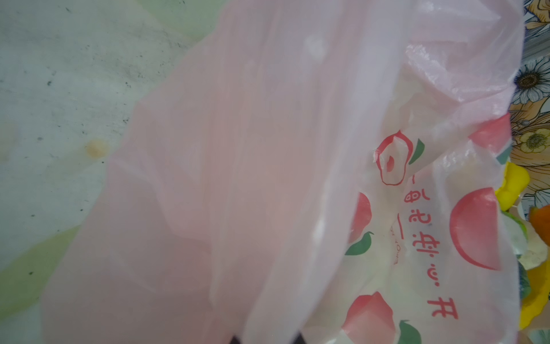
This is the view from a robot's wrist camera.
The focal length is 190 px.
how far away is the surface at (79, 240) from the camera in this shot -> 11.4 centimetres
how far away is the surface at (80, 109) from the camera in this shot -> 12.7 centimetres
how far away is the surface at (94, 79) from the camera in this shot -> 13.4 centimetres
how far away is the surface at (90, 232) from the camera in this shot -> 11.7 centimetres
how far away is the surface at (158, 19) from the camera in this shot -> 16.2 centimetres
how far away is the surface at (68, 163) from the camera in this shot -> 11.9 centimetres
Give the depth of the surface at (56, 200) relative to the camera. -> 11.4 centimetres
